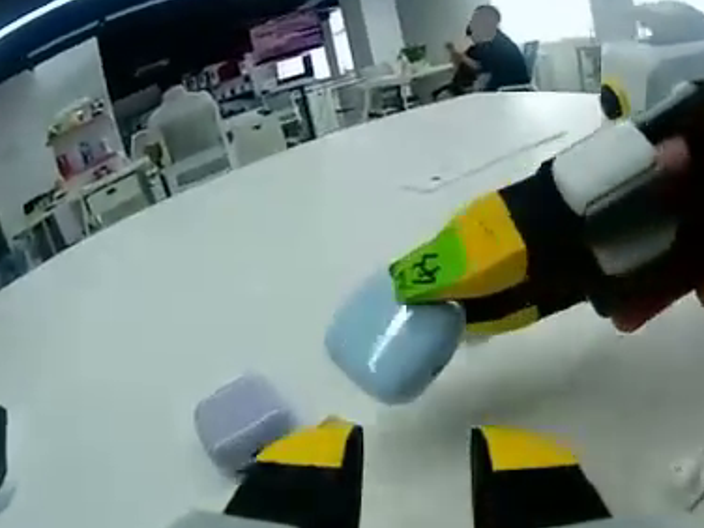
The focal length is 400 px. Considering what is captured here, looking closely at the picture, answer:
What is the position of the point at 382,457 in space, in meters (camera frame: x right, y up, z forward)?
(0.011, -0.087, 0.162)

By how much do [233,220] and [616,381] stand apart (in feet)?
1.627

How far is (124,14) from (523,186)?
17.405ft

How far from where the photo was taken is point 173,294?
14.64 inches

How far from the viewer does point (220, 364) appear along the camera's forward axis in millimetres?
254

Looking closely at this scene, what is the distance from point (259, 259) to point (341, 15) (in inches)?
259.72

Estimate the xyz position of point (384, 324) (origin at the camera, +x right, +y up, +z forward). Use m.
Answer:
(0.011, -0.021, 0.137)

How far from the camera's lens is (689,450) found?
0.339ft

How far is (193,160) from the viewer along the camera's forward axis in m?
2.269

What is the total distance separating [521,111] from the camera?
2.363ft

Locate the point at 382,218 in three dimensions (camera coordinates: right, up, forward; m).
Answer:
(0.031, 0.047, 0.400)

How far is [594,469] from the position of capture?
12.0 cm

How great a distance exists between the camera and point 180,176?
7.427 ft

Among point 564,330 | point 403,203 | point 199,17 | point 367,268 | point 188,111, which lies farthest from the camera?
point 199,17

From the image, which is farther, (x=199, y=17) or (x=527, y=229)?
(x=199, y=17)

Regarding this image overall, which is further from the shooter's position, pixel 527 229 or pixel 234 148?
pixel 234 148

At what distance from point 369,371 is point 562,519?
8.4 cm

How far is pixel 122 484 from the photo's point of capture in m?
0.173

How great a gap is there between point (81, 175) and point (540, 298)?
3632 mm

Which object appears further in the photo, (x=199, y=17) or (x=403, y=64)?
(x=199, y=17)

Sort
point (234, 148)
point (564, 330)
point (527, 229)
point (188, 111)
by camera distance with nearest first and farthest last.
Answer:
point (527, 229)
point (564, 330)
point (188, 111)
point (234, 148)

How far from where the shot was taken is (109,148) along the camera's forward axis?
290.6 cm

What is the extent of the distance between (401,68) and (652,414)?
3.964 metres
